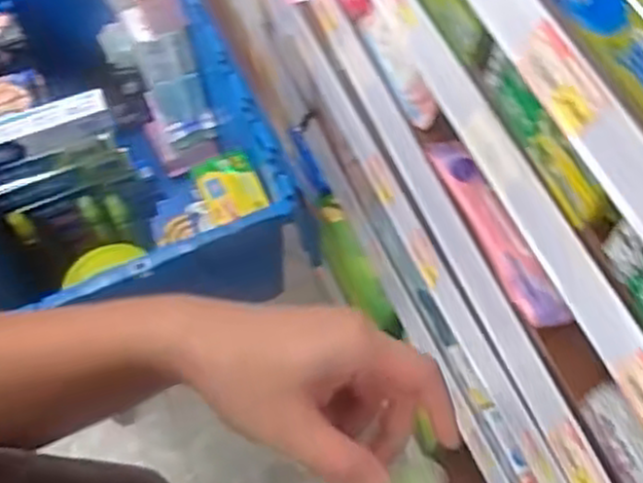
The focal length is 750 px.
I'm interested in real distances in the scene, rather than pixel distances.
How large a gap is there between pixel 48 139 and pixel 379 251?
55.6cm

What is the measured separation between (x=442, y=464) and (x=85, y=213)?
0.796 metres

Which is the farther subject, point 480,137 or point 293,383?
point 480,137

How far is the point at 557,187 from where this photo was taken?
1.822ft

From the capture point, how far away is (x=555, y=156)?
541 mm

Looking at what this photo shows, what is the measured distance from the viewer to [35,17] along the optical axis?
1335mm

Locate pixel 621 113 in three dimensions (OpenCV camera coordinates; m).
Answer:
(0.173, -0.073, 0.410)

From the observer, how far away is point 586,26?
423 millimetres

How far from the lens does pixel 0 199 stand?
1.148 metres

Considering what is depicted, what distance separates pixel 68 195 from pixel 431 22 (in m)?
0.749

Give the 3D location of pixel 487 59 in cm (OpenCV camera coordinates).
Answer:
(13.6, -14.9, 59.2)

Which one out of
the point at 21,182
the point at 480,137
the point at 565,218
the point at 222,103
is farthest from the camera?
the point at 222,103

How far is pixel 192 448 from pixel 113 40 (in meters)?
0.845

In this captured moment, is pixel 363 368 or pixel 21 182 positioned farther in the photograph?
pixel 21 182

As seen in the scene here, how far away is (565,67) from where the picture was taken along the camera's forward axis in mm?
440

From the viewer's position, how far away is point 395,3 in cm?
67.2

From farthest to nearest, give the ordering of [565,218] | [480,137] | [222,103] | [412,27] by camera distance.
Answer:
[222,103] > [412,27] > [480,137] > [565,218]

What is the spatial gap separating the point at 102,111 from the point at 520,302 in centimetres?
66.7

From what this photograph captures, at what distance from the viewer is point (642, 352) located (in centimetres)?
51.6

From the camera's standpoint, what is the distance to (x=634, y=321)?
0.519 m

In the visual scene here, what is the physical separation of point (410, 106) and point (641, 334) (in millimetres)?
382

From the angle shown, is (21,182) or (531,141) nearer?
(531,141)

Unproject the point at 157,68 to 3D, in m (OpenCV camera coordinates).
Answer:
(-0.274, -0.294, 1.285)
